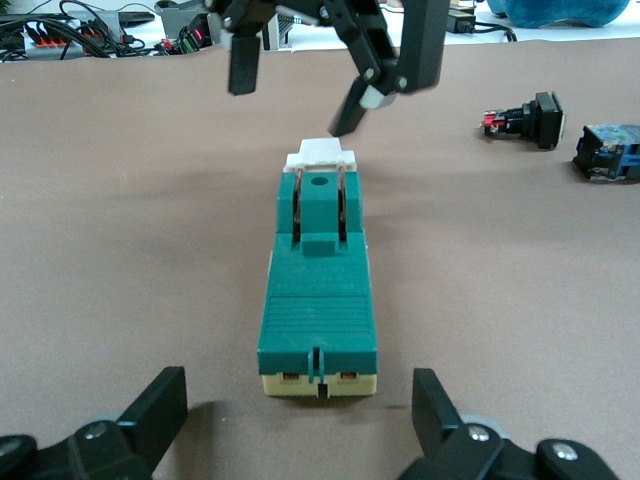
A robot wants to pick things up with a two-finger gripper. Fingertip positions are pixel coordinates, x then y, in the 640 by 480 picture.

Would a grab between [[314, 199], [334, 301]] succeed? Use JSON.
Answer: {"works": false, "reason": "too_narrow"}

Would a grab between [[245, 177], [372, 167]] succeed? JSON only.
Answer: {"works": false, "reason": "slips"}

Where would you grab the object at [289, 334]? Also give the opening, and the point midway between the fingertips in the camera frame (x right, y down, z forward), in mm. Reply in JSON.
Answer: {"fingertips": [[256, 255], [384, 253]], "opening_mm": 64, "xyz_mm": [-1, 5, 194]}

